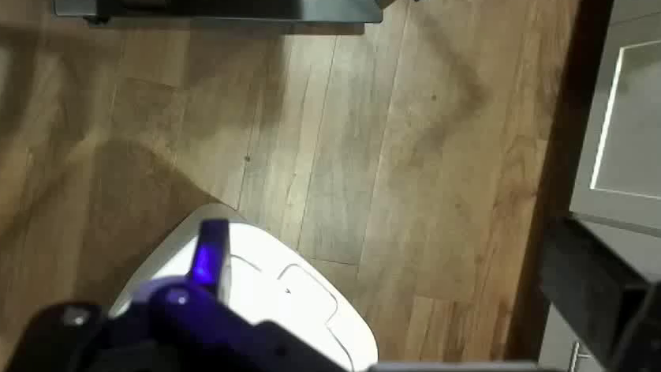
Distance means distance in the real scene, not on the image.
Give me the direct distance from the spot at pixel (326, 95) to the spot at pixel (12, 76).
The 3D distance between the spot at pixel (326, 95) and the spot at pixel (12, 76) comes to 70 cm.
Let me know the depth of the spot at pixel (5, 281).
The estimated depth of the spot at pixel (5, 281) from the camera is 124 cm.
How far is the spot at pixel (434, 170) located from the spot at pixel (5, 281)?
The distance from the spot at pixel (434, 170) to the spot at pixel (5, 281) is 101 cm.
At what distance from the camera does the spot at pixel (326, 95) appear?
The spot at pixel (326, 95) appears at a camera distance of 135 cm.
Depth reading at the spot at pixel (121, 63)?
The spot at pixel (121, 63) is at a depth of 126 cm.
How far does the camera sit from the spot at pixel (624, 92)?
The estimated depth of the spot at pixel (624, 92) from the camera is 124 cm.
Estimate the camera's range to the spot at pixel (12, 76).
From the viewpoint of this photo, the spot at pixel (12, 76) is 121 cm away.
